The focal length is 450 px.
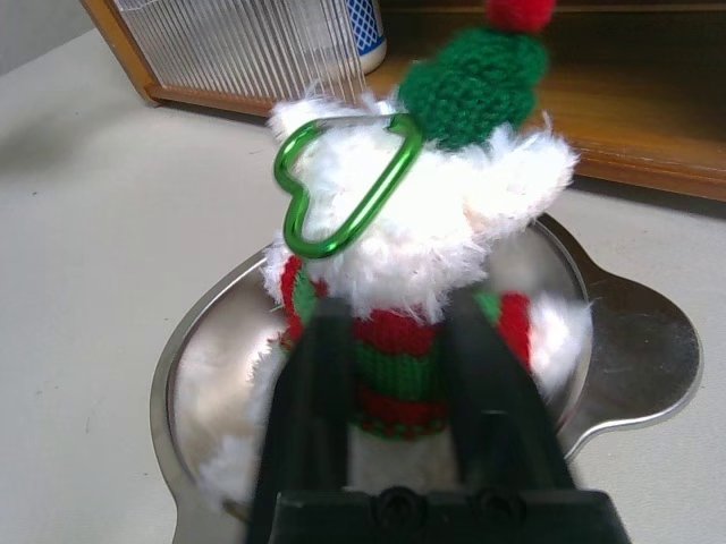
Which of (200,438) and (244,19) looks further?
(244,19)

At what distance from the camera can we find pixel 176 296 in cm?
22.8

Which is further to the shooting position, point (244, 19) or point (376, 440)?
point (244, 19)

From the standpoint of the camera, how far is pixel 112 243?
275mm

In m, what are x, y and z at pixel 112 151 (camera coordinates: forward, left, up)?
(0.367, 0.202, 0.100)

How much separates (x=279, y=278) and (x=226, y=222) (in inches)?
5.72

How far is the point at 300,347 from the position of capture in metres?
0.087

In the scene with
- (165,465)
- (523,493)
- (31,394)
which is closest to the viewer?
(523,493)

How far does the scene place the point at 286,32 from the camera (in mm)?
260

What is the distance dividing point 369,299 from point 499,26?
0.212 ft

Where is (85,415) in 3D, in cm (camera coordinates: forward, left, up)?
(19.0, 11.7, -6.2)

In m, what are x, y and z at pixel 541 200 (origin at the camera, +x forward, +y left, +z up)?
(0.098, -0.041, 0.016)

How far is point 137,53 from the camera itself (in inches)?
14.63

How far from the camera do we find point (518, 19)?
9.6 cm

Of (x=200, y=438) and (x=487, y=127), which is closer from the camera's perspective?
(x=487, y=127)

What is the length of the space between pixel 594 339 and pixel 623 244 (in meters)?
0.071

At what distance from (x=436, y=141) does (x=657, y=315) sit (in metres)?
0.091

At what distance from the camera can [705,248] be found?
0.555ft

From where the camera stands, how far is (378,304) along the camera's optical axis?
0.326 ft

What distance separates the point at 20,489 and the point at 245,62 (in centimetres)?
26.7

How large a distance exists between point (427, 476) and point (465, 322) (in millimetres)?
42

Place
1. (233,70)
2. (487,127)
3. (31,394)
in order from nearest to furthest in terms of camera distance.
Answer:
(487,127), (31,394), (233,70)

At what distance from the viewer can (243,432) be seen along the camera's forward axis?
14.8cm
